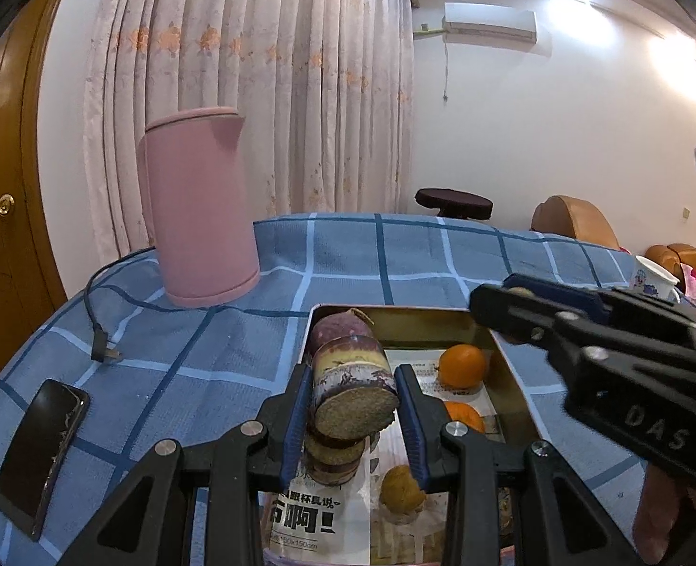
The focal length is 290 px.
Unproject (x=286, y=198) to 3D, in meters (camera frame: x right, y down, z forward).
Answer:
(-0.293, -0.402, 1.337)

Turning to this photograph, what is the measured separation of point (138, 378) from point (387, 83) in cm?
232.3

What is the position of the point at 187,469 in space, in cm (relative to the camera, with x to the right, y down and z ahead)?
(-4.4, 5.0, 5.9)

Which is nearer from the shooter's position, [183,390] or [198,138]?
[183,390]

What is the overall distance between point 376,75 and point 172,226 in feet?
6.704

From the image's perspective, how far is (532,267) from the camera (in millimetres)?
421

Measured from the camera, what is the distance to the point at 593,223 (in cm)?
109.3

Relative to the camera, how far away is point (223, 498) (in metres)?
0.048

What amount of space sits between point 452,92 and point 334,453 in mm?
2790

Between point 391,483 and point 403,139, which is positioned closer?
point 391,483

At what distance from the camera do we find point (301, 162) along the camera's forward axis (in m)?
1.348

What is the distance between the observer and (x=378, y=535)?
0.115 m

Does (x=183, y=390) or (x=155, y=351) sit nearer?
(x=183, y=390)

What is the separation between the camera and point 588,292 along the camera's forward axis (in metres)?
0.100

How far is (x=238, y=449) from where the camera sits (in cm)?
6.6

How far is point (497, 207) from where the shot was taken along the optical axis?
7.620 feet

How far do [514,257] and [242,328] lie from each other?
1.380 feet
